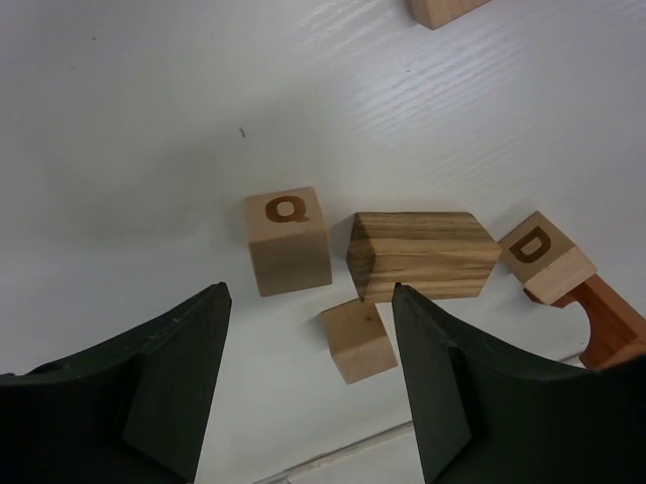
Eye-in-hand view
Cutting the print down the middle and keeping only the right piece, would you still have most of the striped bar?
yes
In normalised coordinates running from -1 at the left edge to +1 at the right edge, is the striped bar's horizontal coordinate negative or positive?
positive
